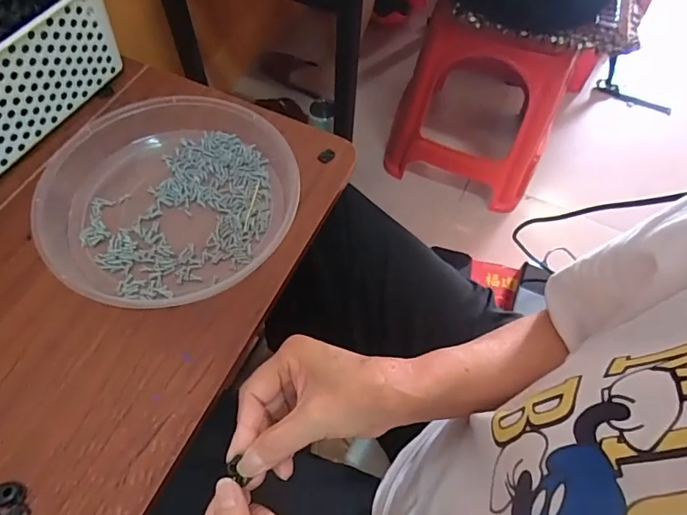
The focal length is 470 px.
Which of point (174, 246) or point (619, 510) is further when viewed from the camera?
point (174, 246)

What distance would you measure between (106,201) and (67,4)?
19.1 centimetres

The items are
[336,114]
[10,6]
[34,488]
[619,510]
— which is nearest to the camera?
[619,510]

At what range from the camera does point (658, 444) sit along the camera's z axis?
0.19 meters

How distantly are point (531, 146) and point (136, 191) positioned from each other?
2.727ft

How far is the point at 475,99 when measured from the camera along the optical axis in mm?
1278

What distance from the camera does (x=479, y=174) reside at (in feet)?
3.56

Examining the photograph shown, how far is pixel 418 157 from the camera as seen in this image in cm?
110.2

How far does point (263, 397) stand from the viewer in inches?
12.11

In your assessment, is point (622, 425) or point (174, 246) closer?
point (622, 425)

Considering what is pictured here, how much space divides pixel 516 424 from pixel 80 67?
53.0cm

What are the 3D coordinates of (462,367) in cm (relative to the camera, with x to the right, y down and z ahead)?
(8.4, 7.8, 33.6)

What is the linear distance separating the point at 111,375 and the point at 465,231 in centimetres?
98.4

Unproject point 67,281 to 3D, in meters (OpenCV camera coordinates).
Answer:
(-0.231, 0.020, 0.395)

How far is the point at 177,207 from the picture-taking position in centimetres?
46.7

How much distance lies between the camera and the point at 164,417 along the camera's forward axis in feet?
1.24

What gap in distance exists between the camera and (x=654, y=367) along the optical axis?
0.736 ft

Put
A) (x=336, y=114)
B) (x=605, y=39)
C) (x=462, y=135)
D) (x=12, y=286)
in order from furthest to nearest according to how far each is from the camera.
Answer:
(x=462, y=135) > (x=336, y=114) > (x=605, y=39) > (x=12, y=286)

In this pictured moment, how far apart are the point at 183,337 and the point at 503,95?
1173mm

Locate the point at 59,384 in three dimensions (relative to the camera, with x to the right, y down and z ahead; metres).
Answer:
(-0.230, 0.102, 0.384)

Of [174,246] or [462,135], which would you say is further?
[462,135]

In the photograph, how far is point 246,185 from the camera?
48.2cm

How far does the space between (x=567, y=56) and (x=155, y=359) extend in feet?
2.73
